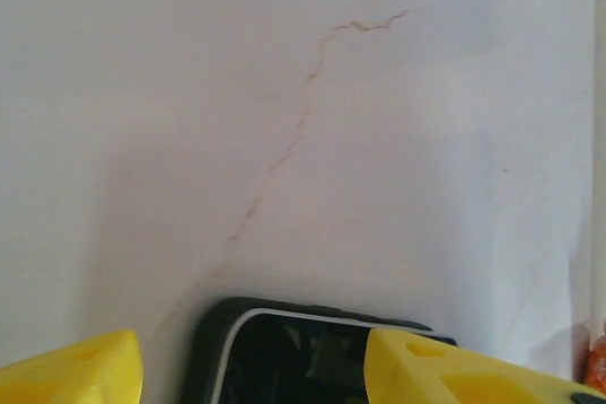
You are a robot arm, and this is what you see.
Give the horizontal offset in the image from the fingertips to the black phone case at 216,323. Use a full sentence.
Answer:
The lateral move that lines the hand up with the black phone case at 216,323 is 1.0 cm left.
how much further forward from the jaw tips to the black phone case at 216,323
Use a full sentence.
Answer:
The forward distance from the fingertips along the approach axis to the black phone case at 216,323 is 2.9 cm.
